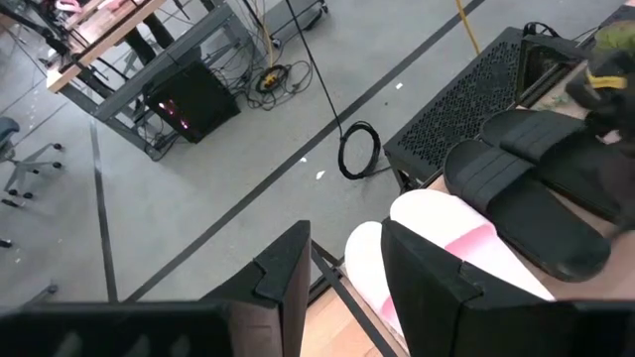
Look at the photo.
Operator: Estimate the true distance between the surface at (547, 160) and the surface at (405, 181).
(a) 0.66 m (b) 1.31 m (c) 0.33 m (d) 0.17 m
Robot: (a) 0.66 m
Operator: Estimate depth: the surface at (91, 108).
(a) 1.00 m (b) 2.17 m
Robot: (b) 2.17 m
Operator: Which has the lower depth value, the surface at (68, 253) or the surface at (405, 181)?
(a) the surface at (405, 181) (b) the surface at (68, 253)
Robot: (a) the surface at (405, 181)
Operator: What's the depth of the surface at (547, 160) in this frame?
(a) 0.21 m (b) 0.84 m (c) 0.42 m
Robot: (c) 0.42 m
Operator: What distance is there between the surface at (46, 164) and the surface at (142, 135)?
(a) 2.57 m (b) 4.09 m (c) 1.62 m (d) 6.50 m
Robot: (c) 1.62 m
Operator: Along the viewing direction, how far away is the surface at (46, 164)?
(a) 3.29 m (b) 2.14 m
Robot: (a) 3.29 m
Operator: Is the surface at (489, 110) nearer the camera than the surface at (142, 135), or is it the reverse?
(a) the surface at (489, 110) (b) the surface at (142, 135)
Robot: (a) the surface at (489, 110)
